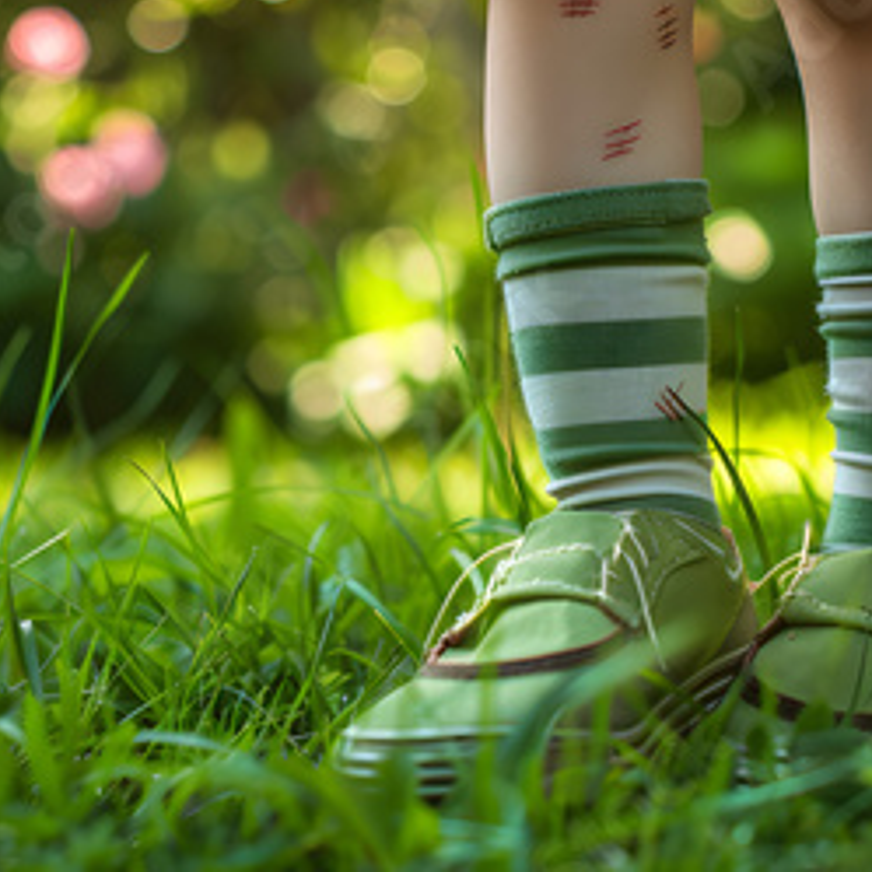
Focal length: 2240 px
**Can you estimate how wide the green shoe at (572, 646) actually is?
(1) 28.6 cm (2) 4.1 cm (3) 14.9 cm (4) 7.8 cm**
4

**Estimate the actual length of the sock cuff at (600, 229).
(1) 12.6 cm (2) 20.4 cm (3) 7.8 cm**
3

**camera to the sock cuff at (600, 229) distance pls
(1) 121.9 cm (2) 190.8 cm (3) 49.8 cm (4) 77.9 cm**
4

